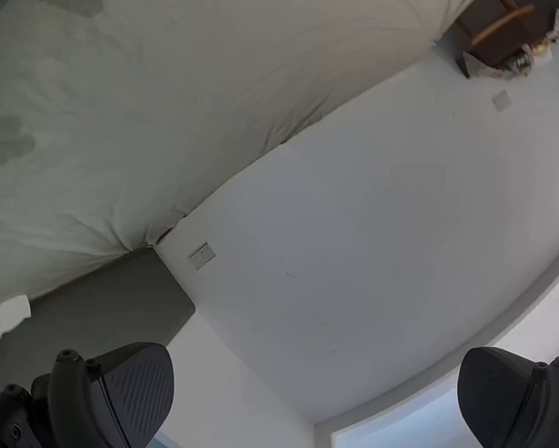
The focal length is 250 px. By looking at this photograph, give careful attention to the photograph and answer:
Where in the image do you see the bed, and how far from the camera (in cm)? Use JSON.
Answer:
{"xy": [122, 88], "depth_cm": 31.7}

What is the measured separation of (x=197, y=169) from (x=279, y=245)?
0.689 meters

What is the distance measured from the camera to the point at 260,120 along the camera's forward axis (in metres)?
0.838

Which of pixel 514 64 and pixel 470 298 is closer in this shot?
pixel 514 64

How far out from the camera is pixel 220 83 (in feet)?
1.590

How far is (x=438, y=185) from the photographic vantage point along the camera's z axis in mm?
1247

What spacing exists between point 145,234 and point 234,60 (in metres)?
1.022

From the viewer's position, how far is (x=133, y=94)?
1.137 feet

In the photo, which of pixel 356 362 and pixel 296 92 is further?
pixel 356 362

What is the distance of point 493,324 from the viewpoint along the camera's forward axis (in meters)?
1.286

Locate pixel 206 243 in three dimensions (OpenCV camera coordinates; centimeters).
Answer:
(-44.1, 11.6, 148.4)

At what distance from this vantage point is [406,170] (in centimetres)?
126.3

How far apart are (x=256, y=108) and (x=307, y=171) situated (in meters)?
0.658

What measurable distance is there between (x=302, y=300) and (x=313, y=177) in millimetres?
723

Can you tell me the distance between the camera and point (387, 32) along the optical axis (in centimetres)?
60.3

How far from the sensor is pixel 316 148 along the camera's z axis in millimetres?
1313

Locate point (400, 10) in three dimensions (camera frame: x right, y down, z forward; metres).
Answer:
(0.316, -0.613, 0.487)

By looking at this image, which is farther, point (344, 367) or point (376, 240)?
point (344, 367)
